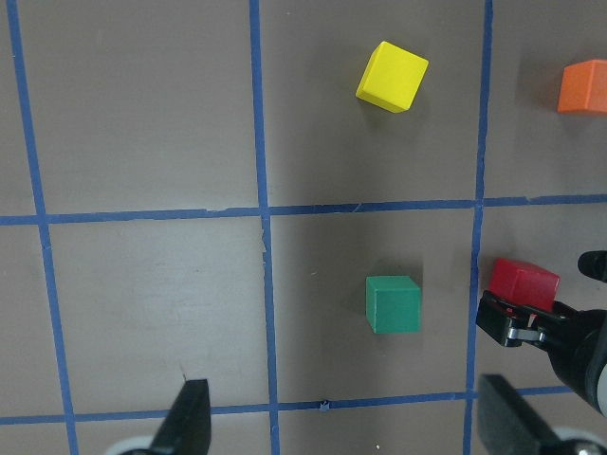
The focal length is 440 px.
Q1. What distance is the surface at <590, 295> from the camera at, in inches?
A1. ~20.6 in

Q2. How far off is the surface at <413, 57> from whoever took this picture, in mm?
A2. ~416 mm

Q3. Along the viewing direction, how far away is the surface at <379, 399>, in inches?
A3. ~21.0 in

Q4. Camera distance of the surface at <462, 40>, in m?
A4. ~0.462 m

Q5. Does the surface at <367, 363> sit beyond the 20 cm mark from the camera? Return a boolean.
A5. True

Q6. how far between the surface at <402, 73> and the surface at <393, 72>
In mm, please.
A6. ~9 mm

